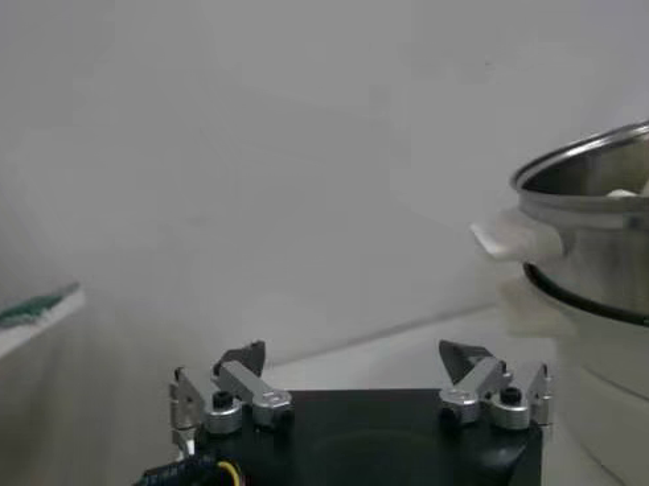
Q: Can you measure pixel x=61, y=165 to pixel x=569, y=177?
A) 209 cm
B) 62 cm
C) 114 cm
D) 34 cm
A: B
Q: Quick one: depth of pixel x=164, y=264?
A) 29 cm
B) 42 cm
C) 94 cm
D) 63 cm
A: D
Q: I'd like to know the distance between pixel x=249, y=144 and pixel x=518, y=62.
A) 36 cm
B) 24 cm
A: A
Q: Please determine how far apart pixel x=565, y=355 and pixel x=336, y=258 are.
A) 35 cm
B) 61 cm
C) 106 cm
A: A
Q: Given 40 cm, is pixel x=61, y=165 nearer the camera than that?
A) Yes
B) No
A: B
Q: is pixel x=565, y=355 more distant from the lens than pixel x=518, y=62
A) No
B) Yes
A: A
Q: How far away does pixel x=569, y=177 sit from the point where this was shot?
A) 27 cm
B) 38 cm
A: B
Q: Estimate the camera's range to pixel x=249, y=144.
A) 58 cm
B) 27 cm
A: A
